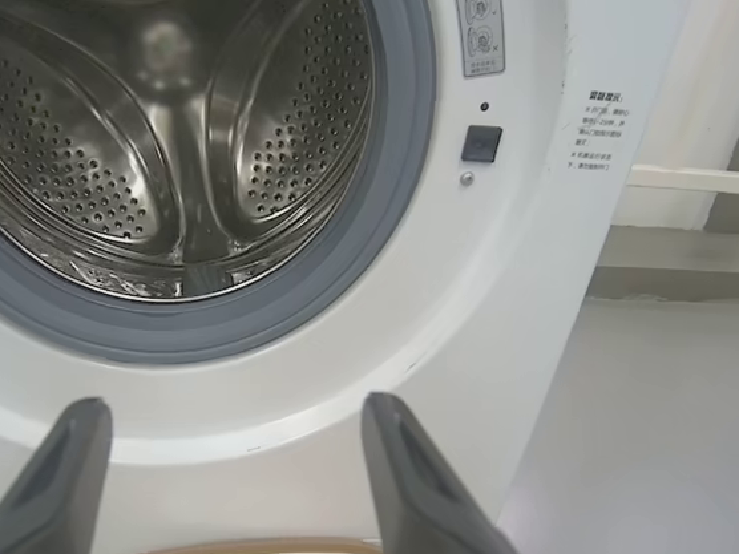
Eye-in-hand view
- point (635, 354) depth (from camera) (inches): 54.2
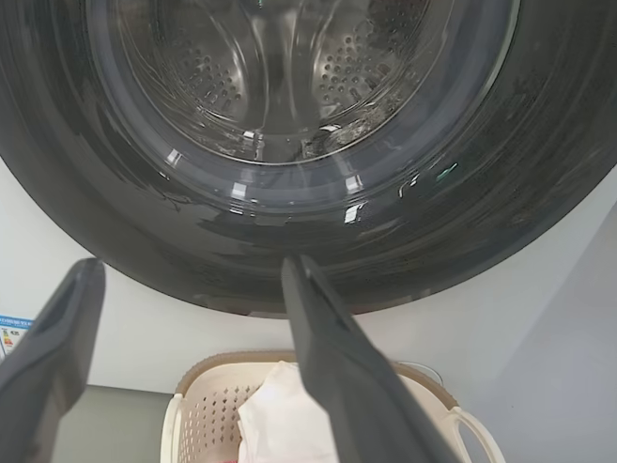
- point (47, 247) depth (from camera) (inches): 16.8
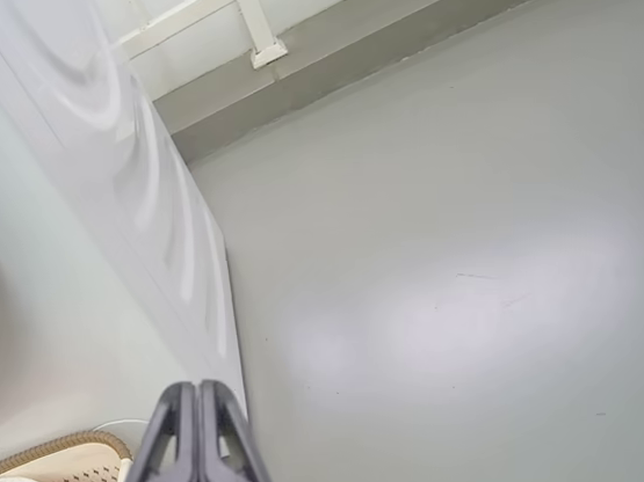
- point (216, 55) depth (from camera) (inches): 55.7
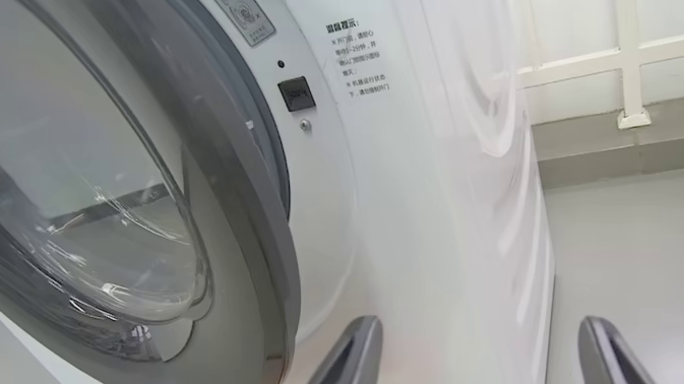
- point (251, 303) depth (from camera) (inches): 13.8
